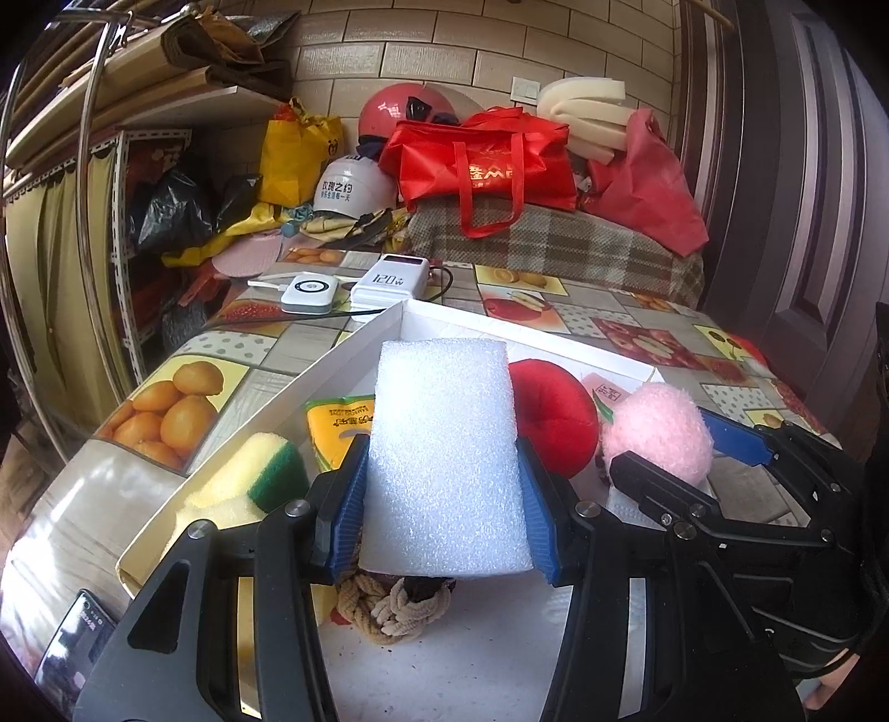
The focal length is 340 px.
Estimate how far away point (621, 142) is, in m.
0.603
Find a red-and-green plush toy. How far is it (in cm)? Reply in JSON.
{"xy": [557, 415], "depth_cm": 15.1}
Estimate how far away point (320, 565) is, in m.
0.063
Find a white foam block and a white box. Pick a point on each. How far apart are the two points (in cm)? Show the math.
White foam block: pixel (443, 502), depth ≈ 9.7 cm
White box: pixel (492, 650), depth ≈ 10.5 cm
Offset in the image plane ≈ 8.2 cm
Depth offset = 10.5 - 9.7 = 0.8 cm
Total distance = √(offset in the image plane² + depth offset²) = √(8.2² + 0.8²) = 8.2 cm
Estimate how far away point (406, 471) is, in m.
0.103
